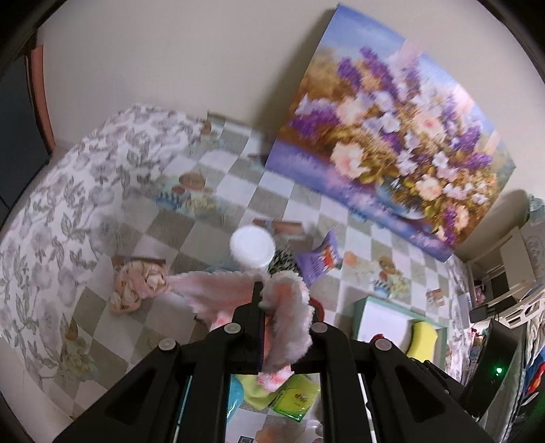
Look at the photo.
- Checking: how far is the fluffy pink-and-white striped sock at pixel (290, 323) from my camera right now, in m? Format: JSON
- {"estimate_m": 0.078}
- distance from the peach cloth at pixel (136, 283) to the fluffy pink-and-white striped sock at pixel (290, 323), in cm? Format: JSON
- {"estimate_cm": 22.7}
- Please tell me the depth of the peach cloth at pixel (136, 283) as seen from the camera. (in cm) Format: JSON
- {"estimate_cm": 21.8}
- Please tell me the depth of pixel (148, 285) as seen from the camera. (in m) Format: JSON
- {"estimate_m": 0.229}
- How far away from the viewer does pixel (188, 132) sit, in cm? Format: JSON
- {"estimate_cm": 42.8}
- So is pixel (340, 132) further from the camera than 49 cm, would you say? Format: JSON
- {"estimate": false}
